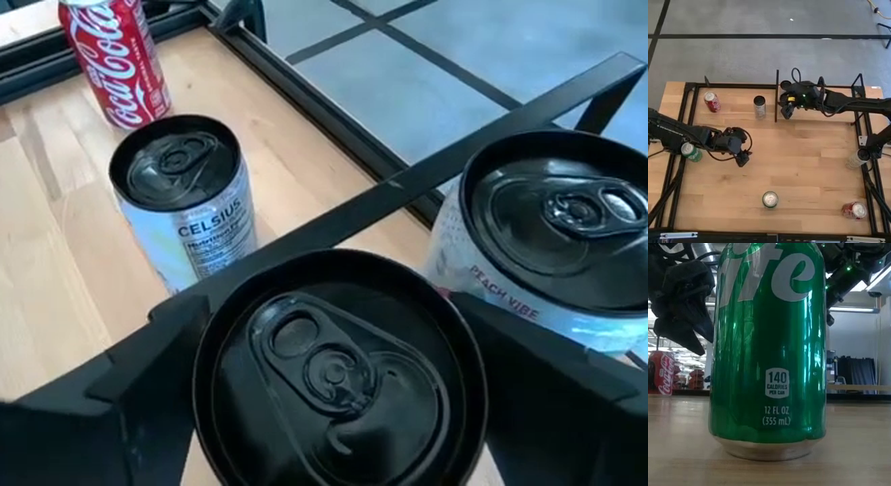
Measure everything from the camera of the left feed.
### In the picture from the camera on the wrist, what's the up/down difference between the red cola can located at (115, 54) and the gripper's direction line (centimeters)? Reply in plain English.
Shift 7.5 cm up to line up.

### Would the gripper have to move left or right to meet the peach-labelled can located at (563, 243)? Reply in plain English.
Right, judging by the image.

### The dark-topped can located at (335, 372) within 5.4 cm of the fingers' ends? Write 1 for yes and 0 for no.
1

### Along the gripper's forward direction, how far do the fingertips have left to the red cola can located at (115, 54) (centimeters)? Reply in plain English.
29.4 cm forward.

